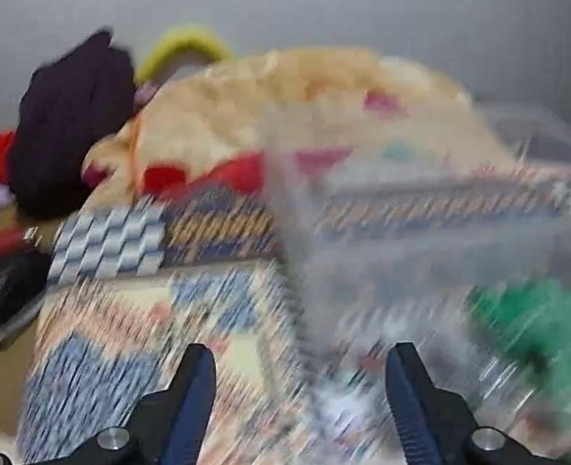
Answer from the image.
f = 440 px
Q: Distance of point x=400, y=398 from the lens, in centimetres?
A: approximately 9.7 cm
Q: Distance of point x=515, y=40 from the lens, in centimetres?
A: approximately 169.8 cm
Q: Distance of point x=520, y=123 from the lens, in centimetres?
A: approximately 34.7 cm
